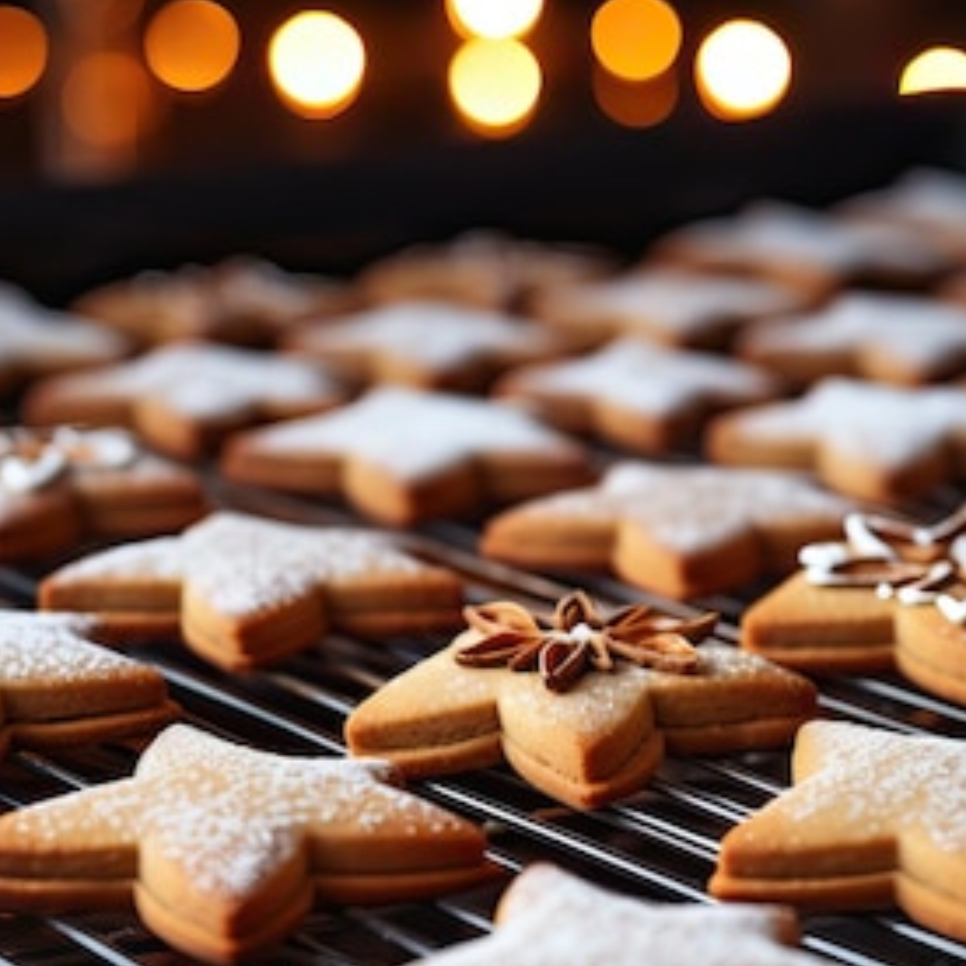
Query: Work out how far the star-shaped cookie at (222, 848) is from the star anise pod at (579, 638).
a. 3 inches
b. 8 inches
c. 13 inches
d. 5 inches
Result: a. 3 inches
Query: which one is more distant the star-shaped cookie at (222, 848) or point (642, 439)
a. point (642, 439)
b. the star-shaped cookie at (222, 848)
Result: a. point (642, 439)
Query: Depth reading at the star anise pod at (579, 638)?
a. 21 inches
b. 10 inches
Result: a. 21 inches
Query: Camera-to-point (964, 782) range?
a. 33 inches
b. 58 inches
c. 19 inches
d. 11 inches
Result: c. 19 inches
Query: What distance is point (309, 621) from the camera at?
a. 7 inches
b. 13 inches
c. 22 inches
d. 4 inches
Result: c. 22 inches
Query: Estimate how far point (964, 782) lies from point (642, 439) in the physical scene.
a. 15 inches
b. 8 inches
Result: b. 8 inches
Query: Estimate how far from the lens point (309, 621) is.
a. 11 inches
b. 7 inches
c. 15 inches
d. 22 inches
Result: d. 22 inches
